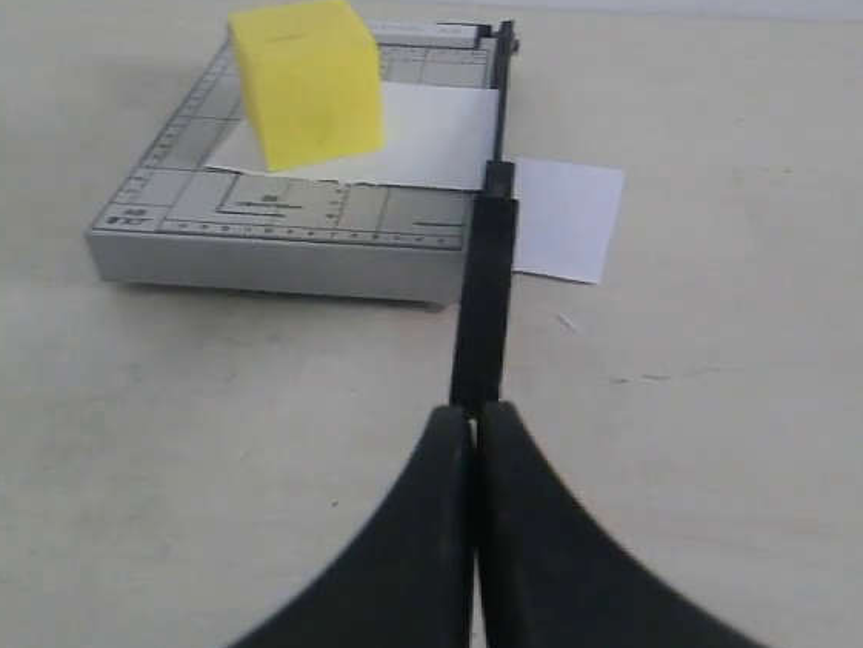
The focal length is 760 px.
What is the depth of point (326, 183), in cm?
38.4
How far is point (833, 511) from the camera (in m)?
0.29
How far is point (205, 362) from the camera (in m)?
0.34
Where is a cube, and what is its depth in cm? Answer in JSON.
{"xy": [308, 57], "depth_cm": 36.1}
